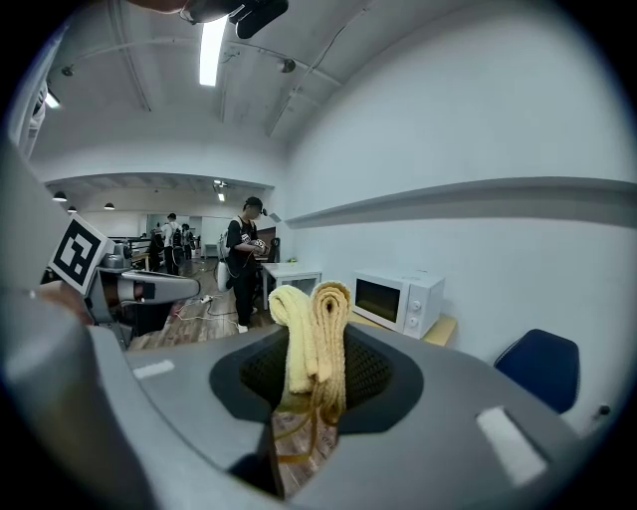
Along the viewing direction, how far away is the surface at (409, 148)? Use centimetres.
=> Somewhere near 80.5 centimetres.
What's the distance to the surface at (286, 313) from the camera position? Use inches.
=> Close to 3.8 inches.
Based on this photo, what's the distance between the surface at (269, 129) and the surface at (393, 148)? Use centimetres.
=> My estimate is 266.6 centimetres.
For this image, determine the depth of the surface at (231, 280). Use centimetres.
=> Approximately 164.8 centimetres.
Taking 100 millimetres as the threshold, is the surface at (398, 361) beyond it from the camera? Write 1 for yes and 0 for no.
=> 0
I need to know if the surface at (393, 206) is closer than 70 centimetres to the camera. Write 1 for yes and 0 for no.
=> 0
